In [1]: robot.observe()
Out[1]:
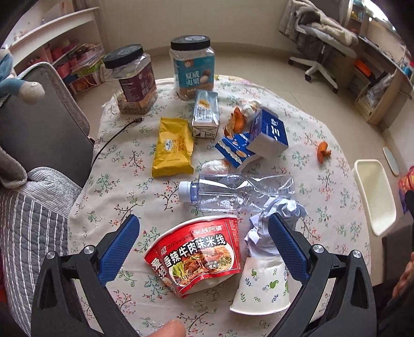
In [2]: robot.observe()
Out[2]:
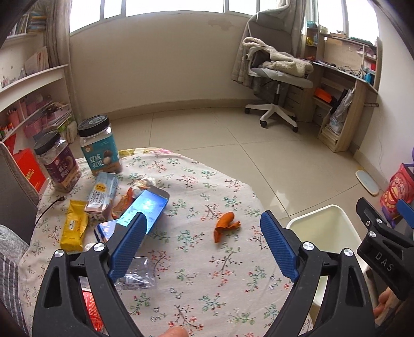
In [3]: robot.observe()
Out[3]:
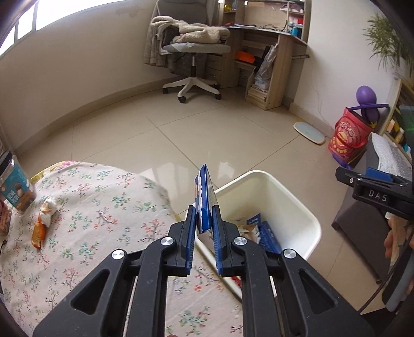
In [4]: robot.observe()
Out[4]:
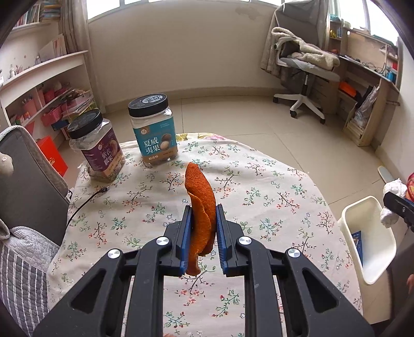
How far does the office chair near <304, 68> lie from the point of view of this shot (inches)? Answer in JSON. {"value_in": 32.3}
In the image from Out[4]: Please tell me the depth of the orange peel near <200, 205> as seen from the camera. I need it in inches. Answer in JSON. {"value_in": 4.2}
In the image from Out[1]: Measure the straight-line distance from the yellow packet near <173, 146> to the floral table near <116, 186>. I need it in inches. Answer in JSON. {"value_in": 5.3}
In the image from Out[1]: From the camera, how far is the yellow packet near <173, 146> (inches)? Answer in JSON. {"value_in": 11.7}
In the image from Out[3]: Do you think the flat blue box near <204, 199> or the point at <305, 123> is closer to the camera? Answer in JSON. {"value": "flat blue box near <204, 199>"}
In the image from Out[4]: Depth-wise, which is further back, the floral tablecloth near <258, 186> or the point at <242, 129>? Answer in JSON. {"value": "point at <242, 129>"}
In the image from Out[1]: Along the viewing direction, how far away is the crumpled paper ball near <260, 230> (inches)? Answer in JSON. {"value_in": 6.9}
